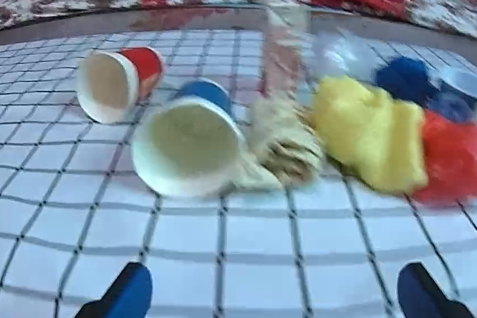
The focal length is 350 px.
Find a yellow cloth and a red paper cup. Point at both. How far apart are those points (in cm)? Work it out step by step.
Yellow cloth: at (370, 131), depth ≈ 23.9 cm
Red paper cup: at (111, 80), depth ≈ 28.8 cm
Gap across the image ≈ 22.7 cm
Depth gap = 28.8 - 23.9 = 4.9 cm
Straight-line distance = sqrt(gap across the image^2 + depth gap^2) = sqrt(22.7^2 + 4.9^2) = 23.2 cm
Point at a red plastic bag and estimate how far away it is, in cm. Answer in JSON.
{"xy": [461, 157], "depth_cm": 21.9}
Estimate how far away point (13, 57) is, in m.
0.442
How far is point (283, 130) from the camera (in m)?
0.232
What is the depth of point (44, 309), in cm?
14.4
